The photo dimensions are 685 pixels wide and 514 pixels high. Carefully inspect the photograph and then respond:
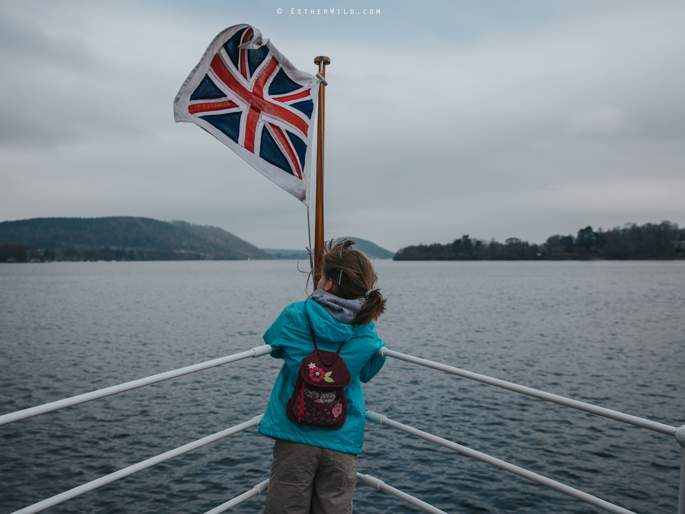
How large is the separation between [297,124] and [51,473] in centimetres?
906

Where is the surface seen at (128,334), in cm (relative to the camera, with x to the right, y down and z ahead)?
(-1183, 426, 2518)

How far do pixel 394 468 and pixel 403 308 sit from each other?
3014 centimetres

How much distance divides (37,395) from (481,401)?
531 inches

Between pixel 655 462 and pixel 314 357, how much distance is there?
11.1 m

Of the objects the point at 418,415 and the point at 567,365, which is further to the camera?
the point at 567,365

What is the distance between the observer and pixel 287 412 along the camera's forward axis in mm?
2410

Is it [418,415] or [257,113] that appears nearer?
[257,113]

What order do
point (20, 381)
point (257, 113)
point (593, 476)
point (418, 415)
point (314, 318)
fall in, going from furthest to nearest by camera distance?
point (20, 381), point (418, 415), point (593, 476), point (257, 113), point (314, 318)

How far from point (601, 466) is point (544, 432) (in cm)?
170

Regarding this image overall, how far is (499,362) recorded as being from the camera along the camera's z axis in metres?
19.0

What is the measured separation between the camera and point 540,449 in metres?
10.4

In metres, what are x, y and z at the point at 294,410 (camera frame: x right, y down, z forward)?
(-0.25, 0.79, 2.36)

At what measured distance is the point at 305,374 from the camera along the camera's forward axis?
7.60 ft

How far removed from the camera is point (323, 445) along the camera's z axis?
2404 mm

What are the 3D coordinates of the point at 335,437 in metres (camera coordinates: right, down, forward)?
(-0.04, 0.95, 2.43)

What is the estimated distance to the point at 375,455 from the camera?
9.92 metres

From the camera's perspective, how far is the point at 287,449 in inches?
95.7

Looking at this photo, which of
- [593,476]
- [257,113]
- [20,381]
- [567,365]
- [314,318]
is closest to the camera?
[314,318]

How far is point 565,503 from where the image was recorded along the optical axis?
28.0 ft

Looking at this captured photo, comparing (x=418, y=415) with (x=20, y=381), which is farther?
(x=20, y=381)

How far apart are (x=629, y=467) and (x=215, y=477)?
8.44 metres

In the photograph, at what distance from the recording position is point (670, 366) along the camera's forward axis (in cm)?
1847
